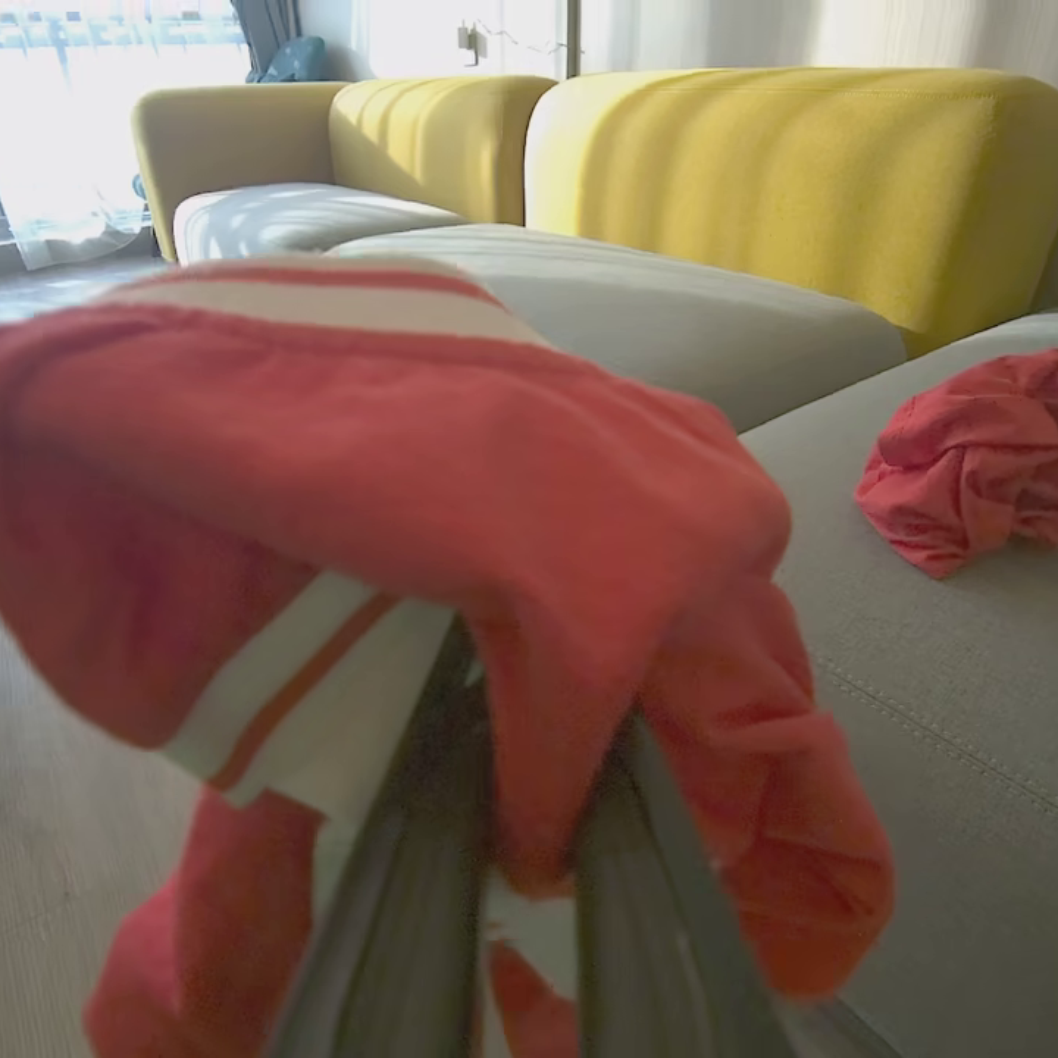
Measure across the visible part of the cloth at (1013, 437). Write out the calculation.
Real span ≈ 12.0 cm
Edges: (999, 357), (1033, 539)
Span in pixels = sqrt((1033 - 999)^2 + (539 - 357)^2) = 185 px
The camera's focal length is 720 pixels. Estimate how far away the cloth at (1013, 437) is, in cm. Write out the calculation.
Depth = focal length * real span / span in pixels = 720 * 12.0 / 185 = 46.7 cm
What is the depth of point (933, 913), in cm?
39.7
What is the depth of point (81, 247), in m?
2.926
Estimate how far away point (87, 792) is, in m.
0.757
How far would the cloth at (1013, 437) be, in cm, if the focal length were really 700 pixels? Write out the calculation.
Depth = focal length * real span / span in pixels = 700 * 12.0 / 185 = 45.4 cm
